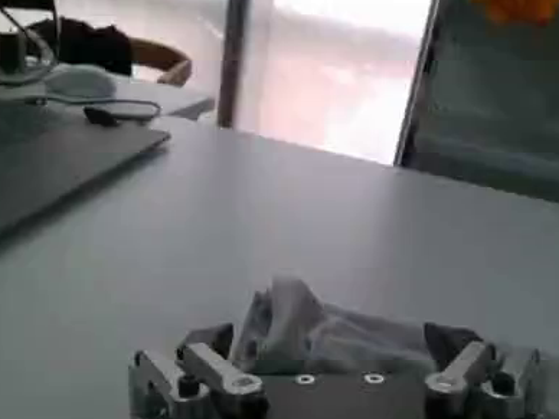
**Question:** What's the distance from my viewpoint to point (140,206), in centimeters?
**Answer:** 40.0 cm.

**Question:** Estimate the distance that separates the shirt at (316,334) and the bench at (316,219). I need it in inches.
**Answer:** 7.0 in.

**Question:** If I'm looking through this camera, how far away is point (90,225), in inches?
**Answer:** 14.1 in.

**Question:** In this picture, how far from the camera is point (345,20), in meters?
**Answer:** 1.622 m.

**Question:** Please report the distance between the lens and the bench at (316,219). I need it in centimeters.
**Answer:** 42.6 cm.

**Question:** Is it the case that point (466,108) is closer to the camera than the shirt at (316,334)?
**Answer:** No.

